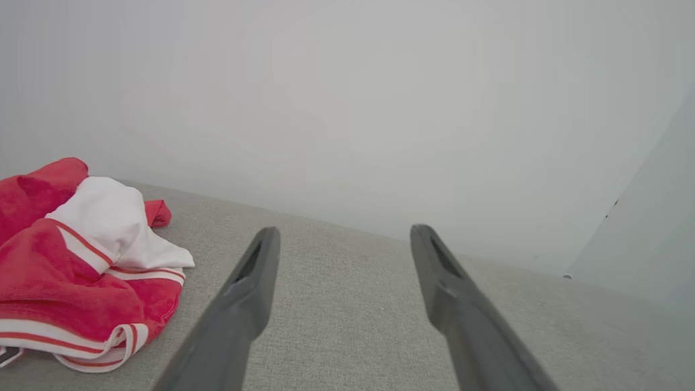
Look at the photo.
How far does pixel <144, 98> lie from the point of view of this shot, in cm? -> Around 50.0 centimetres.
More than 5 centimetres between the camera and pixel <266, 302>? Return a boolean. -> true
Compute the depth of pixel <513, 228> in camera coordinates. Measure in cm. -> Close to 68.6 centimetres.
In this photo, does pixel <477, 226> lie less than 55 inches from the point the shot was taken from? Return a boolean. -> true
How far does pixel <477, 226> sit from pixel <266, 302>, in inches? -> Roughly 26.0 inches in a straight line.
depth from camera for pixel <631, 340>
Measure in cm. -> It's about 37.9 centimetres away.
